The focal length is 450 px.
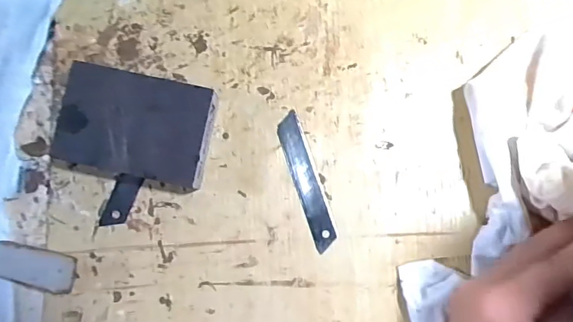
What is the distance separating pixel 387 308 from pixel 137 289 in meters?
0.18

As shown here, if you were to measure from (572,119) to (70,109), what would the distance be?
0.33 metres

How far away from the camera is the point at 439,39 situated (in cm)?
33.6

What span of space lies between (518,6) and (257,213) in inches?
9.76

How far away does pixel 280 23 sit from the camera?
34.0 cm

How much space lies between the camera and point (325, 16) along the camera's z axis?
0.34m

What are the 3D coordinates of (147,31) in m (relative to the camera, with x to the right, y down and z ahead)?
(-0.105, -0.098, 0.341)

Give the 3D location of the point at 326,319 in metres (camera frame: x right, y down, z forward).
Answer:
(0.028, 0.111, 0.315)

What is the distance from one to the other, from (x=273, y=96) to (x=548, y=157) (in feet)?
0.61

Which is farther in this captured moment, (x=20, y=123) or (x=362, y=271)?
(x=20, y=123)

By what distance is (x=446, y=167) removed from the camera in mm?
326

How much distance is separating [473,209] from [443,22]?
140 millimetres

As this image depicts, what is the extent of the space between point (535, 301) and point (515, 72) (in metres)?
0.16

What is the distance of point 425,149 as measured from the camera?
328 mm

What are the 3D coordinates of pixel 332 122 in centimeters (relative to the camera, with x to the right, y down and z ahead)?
(3.4, -2.8, 33.1)

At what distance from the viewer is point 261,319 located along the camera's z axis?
31.7 centimetres

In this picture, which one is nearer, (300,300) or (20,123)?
(300,300)

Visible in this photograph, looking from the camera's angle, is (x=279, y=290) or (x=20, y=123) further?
(x=20, y=123)

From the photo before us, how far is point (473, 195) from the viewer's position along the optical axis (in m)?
0.32

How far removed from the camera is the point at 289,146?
12.97 inches

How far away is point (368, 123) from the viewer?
331 mm
